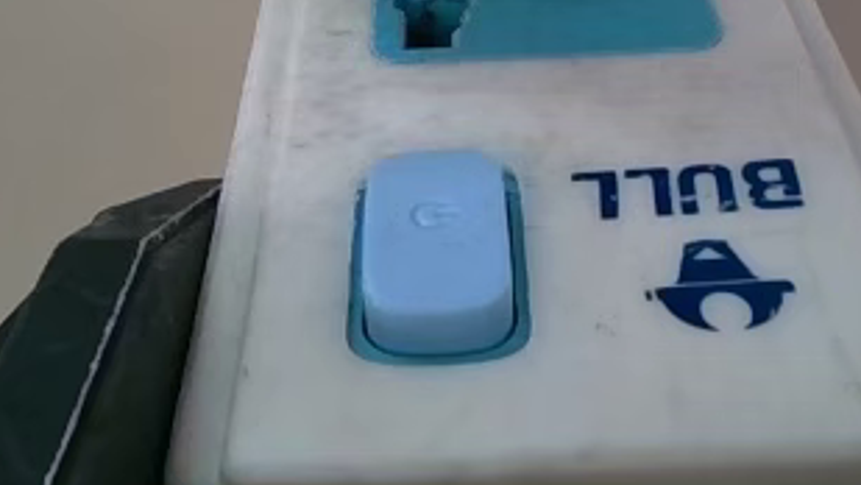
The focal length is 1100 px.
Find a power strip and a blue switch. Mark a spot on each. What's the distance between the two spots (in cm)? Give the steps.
Power strip: at (589, 366), depth ≈ 7.0 cm
Blue switch: at (436, 268), depth ≈ 7.3 cm
Gap in the image plane ≈ 1.1 cm
Depth gap = 7.3 - 7.0 = 0.3 cm
Total distance = √(gap in the image plane² + depth gap²) = √(1.1² + 0.3²) = 1.1 cm
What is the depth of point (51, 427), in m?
0.060
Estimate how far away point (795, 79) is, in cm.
9.1
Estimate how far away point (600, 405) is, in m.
0.068
